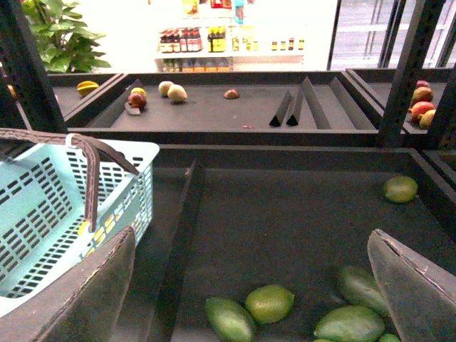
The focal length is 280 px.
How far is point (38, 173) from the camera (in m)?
0.62
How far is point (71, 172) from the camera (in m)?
0.67
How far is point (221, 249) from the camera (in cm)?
61.6
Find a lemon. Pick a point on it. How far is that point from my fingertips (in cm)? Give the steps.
Where the fingertips would meet: pixel (250, 238), depth ≈ 10.0 cm
Lemon: pixel (269, 303), depth ≈ 46.0 cm
Ahead = object depth − fingertip depth = 46.0 − 10.0 = 36.0 cm
Right of the fingertips ≈ 5.9 cm
Down from the fingertips ≈ 18.7 cm
Total distance = √(ahead² + right² + down²) = √(36.0² + 5.9² + 18.7²) = 41.0 cm
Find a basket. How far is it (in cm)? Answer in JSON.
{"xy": [67, 201], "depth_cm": 69.8}
